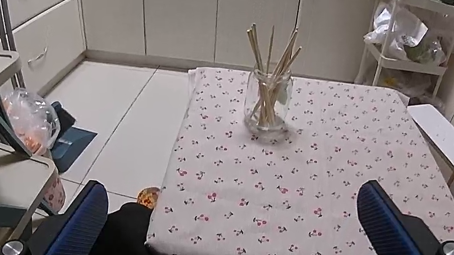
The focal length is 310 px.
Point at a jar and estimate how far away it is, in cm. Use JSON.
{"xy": [268, 95], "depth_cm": 55.9}
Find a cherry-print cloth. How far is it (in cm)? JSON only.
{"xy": [257, 220], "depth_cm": 40.6}
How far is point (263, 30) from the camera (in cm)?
143.2
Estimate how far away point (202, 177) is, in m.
0.467
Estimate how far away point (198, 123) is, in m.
0.579
